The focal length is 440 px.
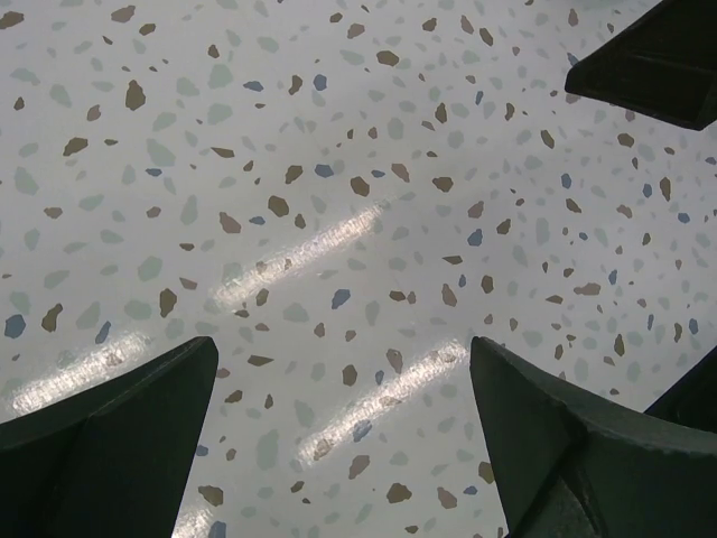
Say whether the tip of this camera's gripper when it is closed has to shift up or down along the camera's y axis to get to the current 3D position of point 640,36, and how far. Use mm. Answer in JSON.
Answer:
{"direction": "up", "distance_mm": 139}

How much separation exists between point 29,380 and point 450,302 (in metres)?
0.31

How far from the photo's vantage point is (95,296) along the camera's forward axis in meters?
0.30

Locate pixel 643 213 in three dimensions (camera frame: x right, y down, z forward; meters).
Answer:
(0.286, -0.061, 0.445)

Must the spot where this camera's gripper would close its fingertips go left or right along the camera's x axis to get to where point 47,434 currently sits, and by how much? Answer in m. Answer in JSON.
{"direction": "left", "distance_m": 0.044}

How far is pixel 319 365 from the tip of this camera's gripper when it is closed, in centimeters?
19.6

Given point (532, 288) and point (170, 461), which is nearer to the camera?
point (170, 461)

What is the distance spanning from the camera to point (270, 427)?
319 mm

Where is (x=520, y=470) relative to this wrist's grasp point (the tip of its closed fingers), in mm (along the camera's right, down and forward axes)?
(45, 22, -46)

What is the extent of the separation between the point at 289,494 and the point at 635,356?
1.106 ft

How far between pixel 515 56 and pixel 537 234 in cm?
18.6

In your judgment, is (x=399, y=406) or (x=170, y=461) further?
(x=399, y=406)

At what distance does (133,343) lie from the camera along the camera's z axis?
0.31m

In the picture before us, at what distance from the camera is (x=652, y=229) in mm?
445

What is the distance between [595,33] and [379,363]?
431 millimetres

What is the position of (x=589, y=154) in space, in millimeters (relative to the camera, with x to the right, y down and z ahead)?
(228, -121, 441)

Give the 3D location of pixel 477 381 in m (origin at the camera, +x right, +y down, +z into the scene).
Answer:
(0.036, 0.035, 0.138)

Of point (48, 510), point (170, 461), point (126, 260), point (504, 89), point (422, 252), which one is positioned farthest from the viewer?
point (504, 89)

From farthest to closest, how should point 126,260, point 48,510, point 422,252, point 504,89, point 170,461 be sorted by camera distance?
point 504,89, point 422,252, point 126,260, point 170,461, point 48,510

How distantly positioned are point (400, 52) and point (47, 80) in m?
0.29

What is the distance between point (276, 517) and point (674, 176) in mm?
510

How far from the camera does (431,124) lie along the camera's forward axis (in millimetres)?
399

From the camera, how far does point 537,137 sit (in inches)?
16.83

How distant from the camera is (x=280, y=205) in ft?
1.15

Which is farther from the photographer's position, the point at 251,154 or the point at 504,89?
the point at 504,89

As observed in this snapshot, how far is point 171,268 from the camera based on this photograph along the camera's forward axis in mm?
321

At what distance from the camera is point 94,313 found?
30.2 centimetres
